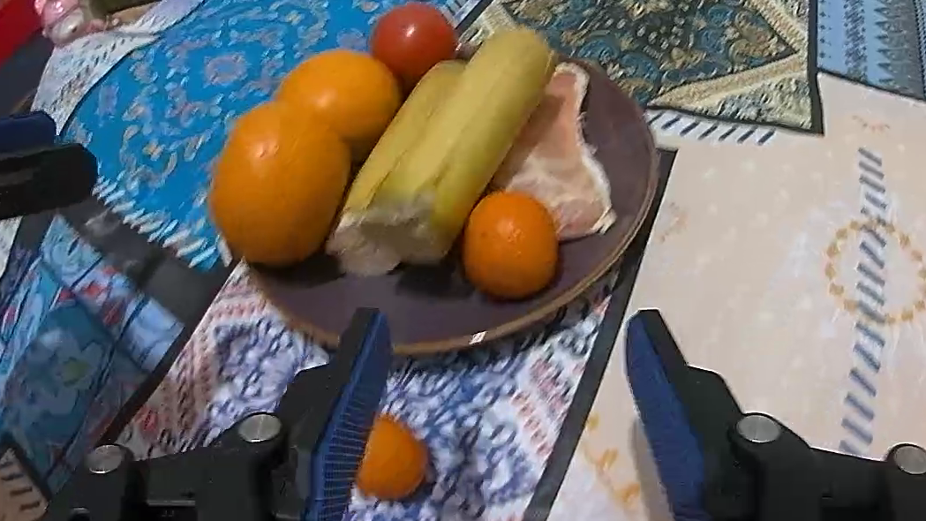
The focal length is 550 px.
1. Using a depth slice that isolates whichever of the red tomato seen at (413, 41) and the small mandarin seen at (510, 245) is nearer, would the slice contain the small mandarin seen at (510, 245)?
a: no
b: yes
b: yes
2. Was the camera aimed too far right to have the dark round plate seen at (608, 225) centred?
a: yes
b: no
b: no
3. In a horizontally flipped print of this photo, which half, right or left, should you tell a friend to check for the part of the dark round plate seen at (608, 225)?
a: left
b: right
a: left
